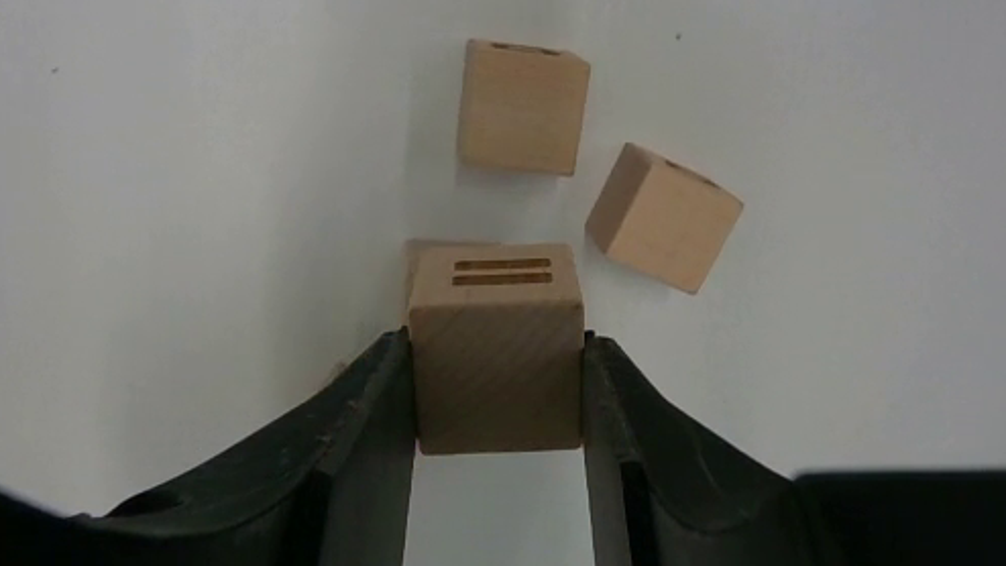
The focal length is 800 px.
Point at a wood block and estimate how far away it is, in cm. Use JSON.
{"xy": [497, 316], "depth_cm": 13.3}
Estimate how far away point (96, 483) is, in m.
0.250
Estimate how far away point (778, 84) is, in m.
0.235
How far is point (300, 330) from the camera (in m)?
0.241
